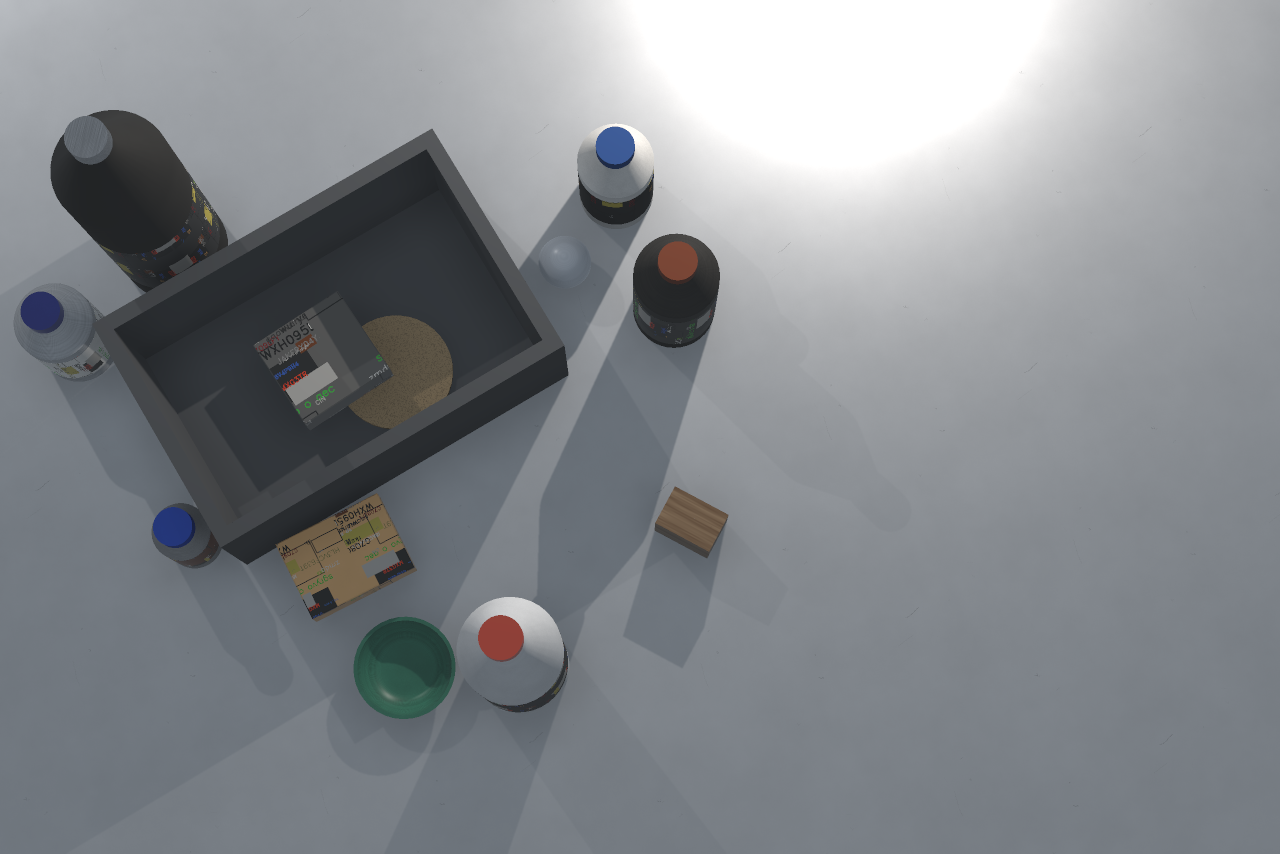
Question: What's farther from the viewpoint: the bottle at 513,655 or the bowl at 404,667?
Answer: The bowl, by depth.

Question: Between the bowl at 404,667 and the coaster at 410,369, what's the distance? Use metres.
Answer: Around 0.24 m, point to point.

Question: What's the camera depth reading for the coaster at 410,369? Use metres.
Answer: It's 1.86 m away.

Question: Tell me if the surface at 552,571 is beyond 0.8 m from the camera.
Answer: Yes

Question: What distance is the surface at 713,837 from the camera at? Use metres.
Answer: That's 1.80 m.

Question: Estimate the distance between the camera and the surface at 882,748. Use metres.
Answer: Roughly 1.82 m.

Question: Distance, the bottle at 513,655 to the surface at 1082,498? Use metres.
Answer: I'd say 0.55 m.

